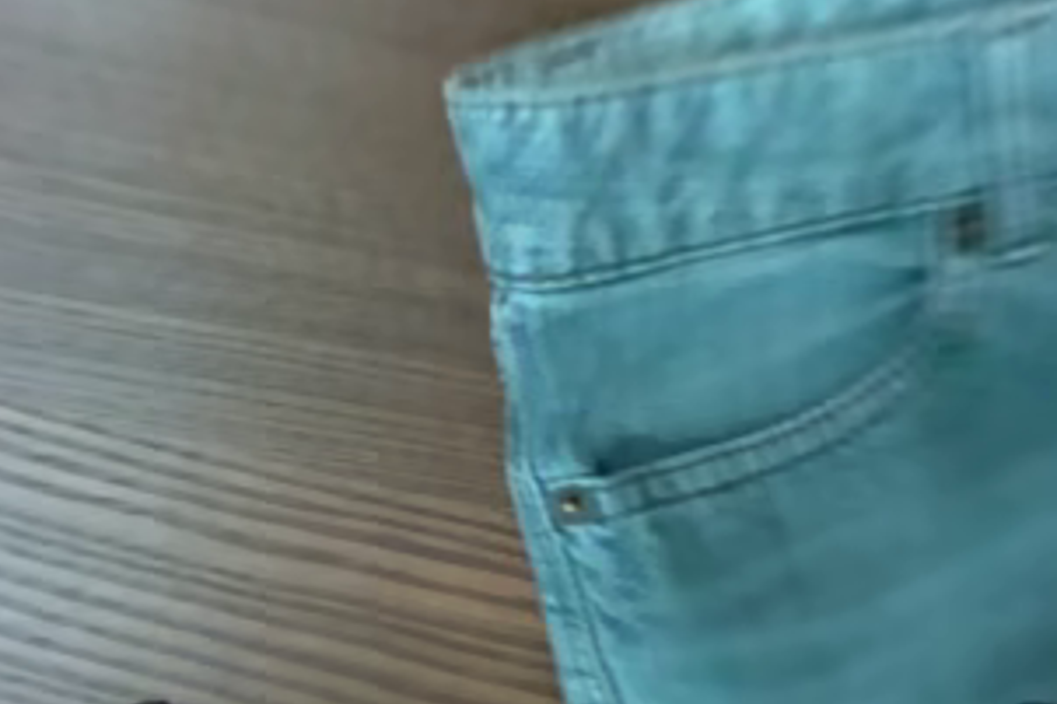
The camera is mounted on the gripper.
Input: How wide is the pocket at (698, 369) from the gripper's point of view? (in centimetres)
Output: 5.5 centimetres
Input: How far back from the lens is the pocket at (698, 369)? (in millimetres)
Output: 262 millimetres
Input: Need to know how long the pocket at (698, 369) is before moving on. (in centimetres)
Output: 10.0 centimetres
